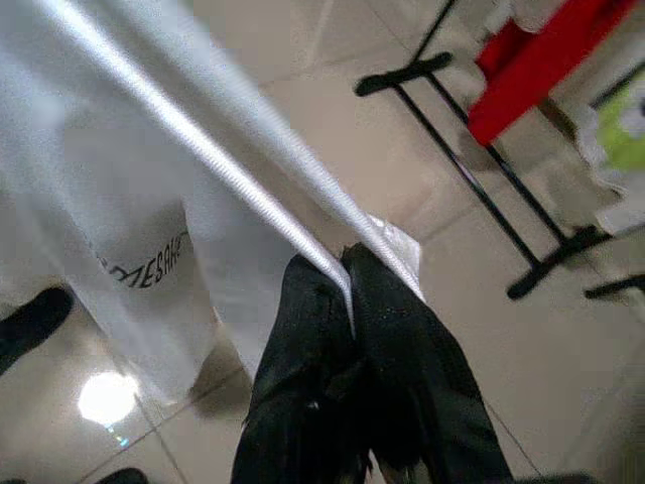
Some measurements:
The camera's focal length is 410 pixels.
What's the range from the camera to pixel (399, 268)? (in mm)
82 mm
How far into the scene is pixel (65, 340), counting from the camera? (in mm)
674 mm
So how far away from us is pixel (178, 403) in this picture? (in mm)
680 mm
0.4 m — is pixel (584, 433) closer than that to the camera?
no
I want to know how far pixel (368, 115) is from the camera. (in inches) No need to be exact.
40 in
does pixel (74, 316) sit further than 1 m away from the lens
no
